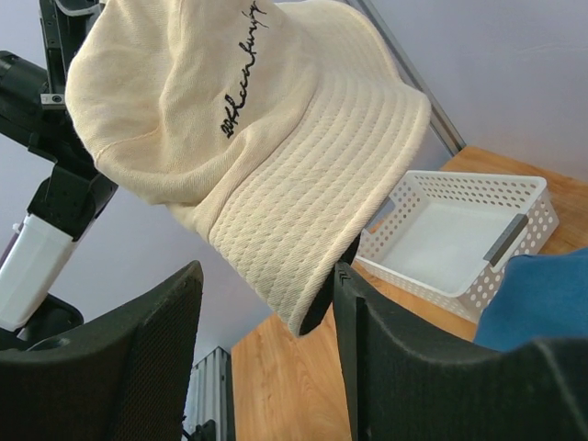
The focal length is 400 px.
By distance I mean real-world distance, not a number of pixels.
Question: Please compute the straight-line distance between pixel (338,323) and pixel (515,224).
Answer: The straight-line distance between pixel (338,323) and pixel (515,224) is 45.9 centimeters.

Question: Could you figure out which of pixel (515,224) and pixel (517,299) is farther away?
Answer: Of the two, pixel (515,224) and pixel (517,299), the farther is pixel (515,224).

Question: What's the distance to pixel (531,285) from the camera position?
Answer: The z-distance from the camera to pixel (531,285) is 22.2 centimeters.

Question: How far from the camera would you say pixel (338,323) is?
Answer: The estimated depth of pixel (338,323) from the camera is 13.5 centimeters.

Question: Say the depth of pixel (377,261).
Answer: Along the camera's viewing axis, pixel (377,261) is 76.7 centimeters out.

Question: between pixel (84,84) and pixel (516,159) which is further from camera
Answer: Comparing pixel (516,159) and pixel (84,84), the more distant object is pixel (516,159).

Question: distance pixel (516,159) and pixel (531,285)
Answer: Pixel (531,285) lies at a distance from pixel (516,159) of about 57.9 centimeters.

